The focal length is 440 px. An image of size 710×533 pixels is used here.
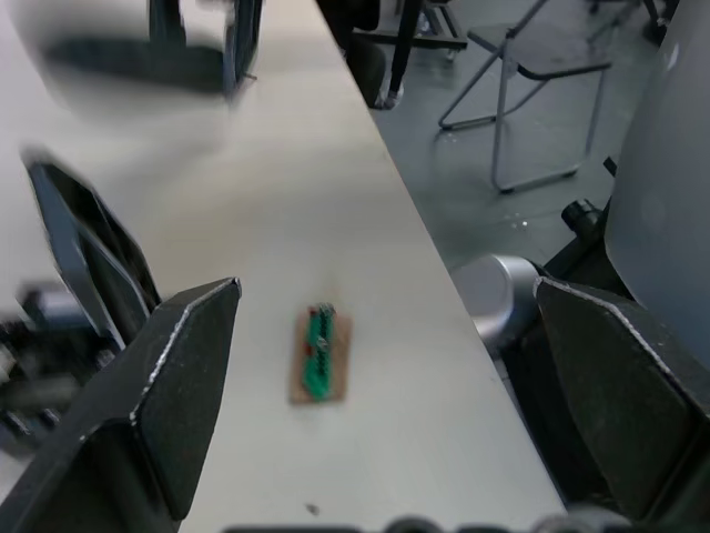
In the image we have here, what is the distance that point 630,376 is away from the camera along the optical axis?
6.9 cm

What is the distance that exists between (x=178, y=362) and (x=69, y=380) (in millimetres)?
106

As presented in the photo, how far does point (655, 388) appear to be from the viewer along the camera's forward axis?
0.209ft

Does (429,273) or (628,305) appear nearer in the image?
(628,305)

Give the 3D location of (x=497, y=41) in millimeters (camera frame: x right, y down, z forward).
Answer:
(388, -603, 1172)

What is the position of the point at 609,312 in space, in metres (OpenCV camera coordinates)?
(0.043, 0.008, 0.074)

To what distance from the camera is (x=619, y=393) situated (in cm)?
7.2

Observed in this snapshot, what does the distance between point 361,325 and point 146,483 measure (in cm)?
17.1

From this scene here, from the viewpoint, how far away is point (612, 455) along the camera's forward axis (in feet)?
0.245

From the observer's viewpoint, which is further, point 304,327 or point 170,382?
point 304,327

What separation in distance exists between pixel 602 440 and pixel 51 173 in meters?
0.137

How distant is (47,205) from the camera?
0.110m

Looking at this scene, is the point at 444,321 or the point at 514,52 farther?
the point at 514,52

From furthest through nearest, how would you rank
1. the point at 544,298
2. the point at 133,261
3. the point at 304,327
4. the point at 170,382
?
the point at 304,327 > the point at 133,261 > the point at 544,298 > the point at 170,382

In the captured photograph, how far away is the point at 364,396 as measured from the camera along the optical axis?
0.204 m

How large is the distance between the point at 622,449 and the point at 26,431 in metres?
0.168

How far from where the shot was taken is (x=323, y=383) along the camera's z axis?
0.663 ft

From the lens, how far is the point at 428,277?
253 mm

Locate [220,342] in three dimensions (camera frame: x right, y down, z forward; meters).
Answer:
(-0.027, 0.015, 0.087)

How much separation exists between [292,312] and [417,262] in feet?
0.263

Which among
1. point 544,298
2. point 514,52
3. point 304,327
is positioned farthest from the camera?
point 514,52

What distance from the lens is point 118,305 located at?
0.127m

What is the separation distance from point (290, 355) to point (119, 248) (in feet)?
0.346
